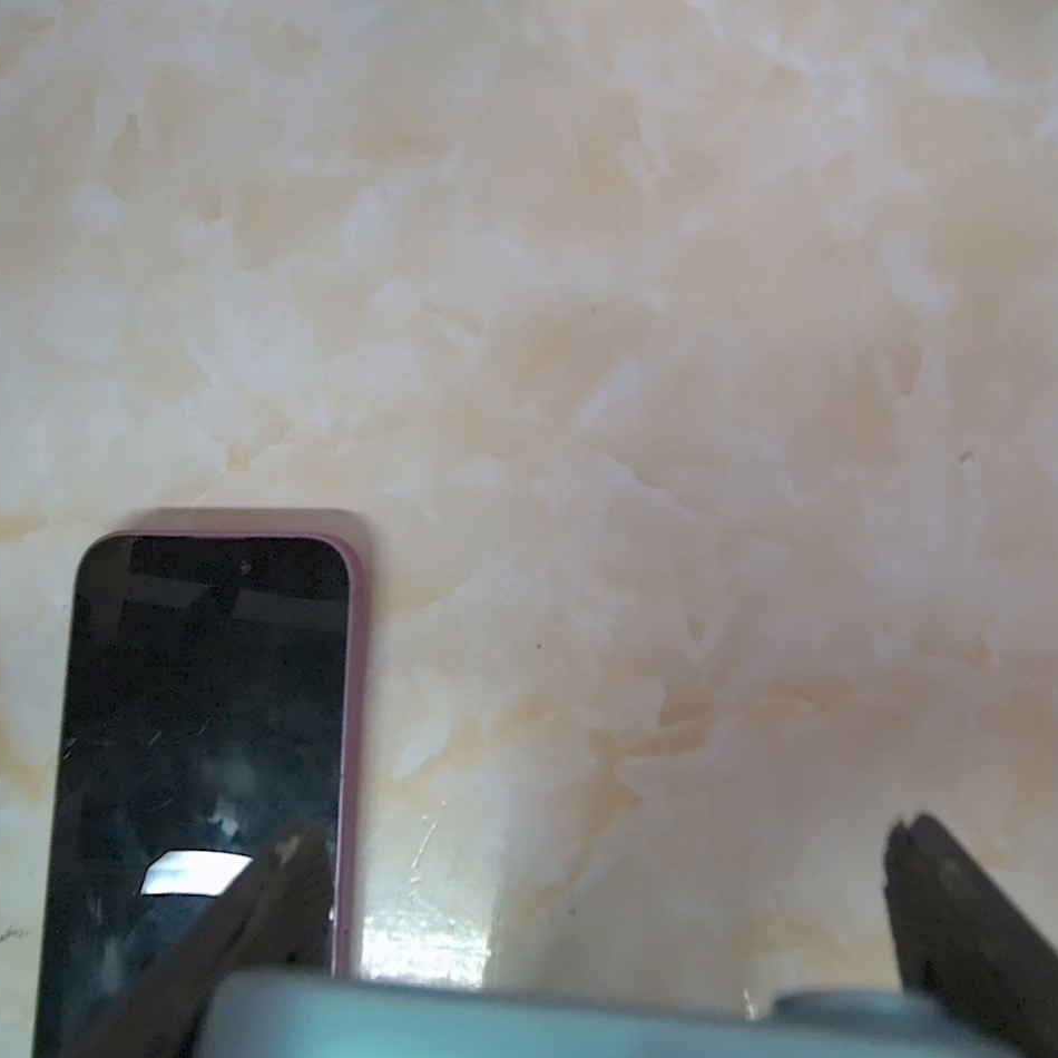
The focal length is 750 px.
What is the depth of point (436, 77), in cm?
21.5
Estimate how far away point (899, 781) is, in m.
0.184
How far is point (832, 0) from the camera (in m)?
0.215
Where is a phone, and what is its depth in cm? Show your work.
Location: (209, 734)
Edges: (55, 801), (352, 813)
Apparent size = √((352 − 55)² + (813 − 801)²) = 297 px
True size ≈ 7.3 cm
Distance from the camera = focal length × true size / apparent size = 750 × 7.3 / 297 = 18.4 cm
